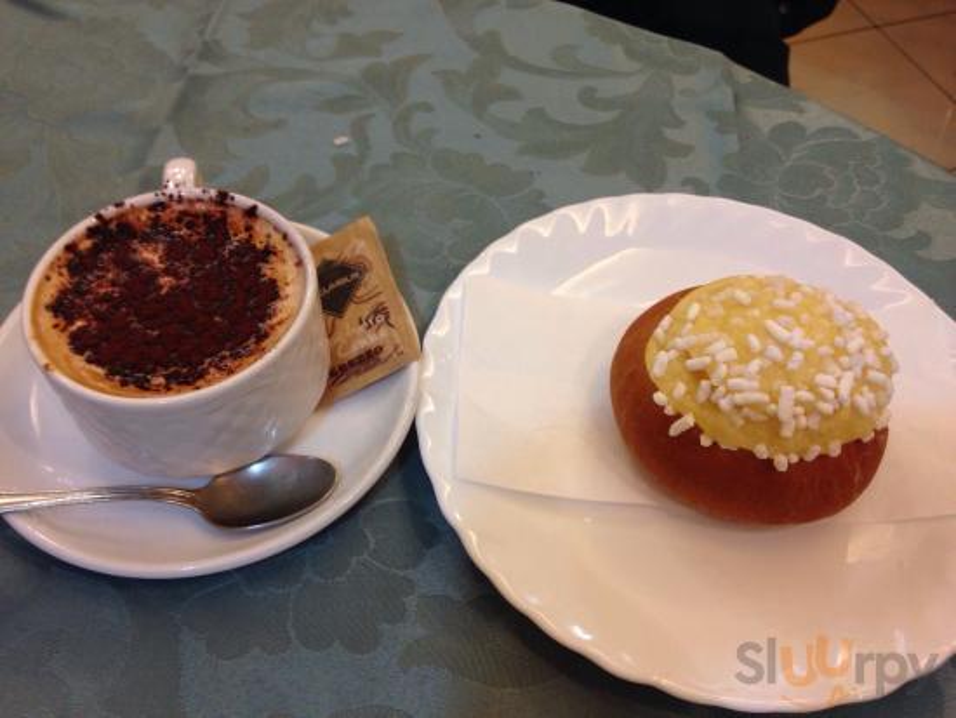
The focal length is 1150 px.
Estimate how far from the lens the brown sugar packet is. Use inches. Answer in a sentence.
The depth is 16.1 in.
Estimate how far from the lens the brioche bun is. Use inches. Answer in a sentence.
The depth is 14.1 in.
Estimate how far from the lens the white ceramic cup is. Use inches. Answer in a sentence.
The depth is 13.6 in.
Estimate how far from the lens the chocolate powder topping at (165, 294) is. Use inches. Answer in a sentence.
The depth is 14.7 in.
